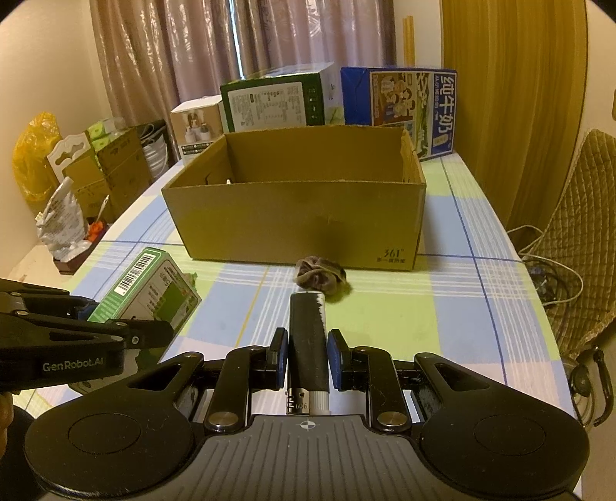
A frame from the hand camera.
What depth would a depth sensor at the camera report for the surface at (369, 274), in cm? Answer in JSON.
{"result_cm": 37.3}
Tell me the distance from the viewpoint to the surface at (159, 133). (in cm) Answer in JSON.
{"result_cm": 139.0}
Please report how much more distance separates the camera from the surface at (162, 113) than from the surface at (426, 38). (in cm) Answer in JSON.
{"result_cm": 83.7}
I need to know which of the surface at (307, 384) and the surface at (178, 290) is farther from the camera. Answer in JSON.
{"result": "surface at (178, 290)"}
